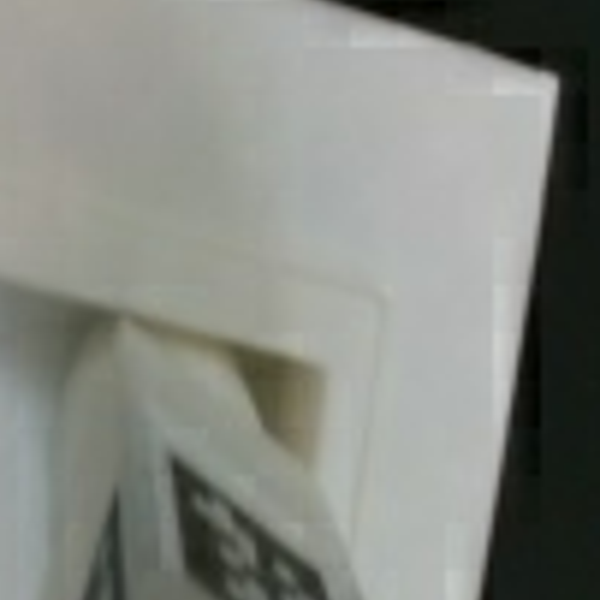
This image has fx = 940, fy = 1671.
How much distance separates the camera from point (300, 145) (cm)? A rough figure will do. Its depth is about 12 centimetres.
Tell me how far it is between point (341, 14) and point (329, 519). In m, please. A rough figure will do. It's about 0.04 metres.
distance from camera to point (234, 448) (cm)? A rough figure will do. 12 centimetres from the camera.
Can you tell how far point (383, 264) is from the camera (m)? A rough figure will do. Somewhere near 0.13 metres.
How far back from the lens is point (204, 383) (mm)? Roughly 126 millimetres from the viewpoint.
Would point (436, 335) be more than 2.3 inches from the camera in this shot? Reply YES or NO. YES
